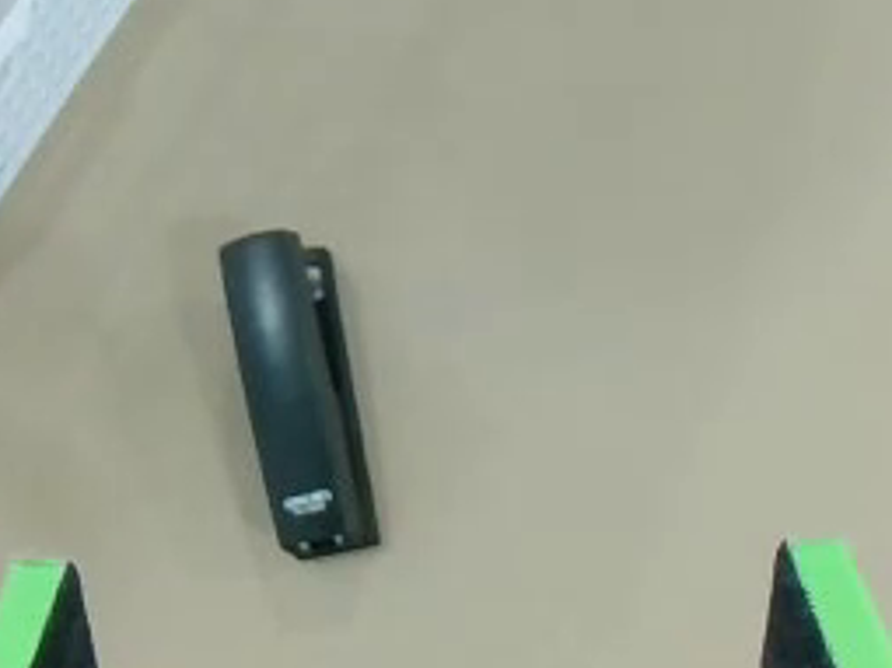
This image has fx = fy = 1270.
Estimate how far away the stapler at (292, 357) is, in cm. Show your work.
True size ≈ 11.5 cm
Edges: (271, 233), (326, 554)
Size in the image = √((326 − 271)² + (554 − 233)²) = 326 px
Distance from the camera = focal length × true size / size in the image = 1270 × 11.5 / 326 = 44.8 cm
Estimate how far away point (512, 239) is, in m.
0.489
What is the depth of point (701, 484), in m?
0.442
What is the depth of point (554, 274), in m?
0.480
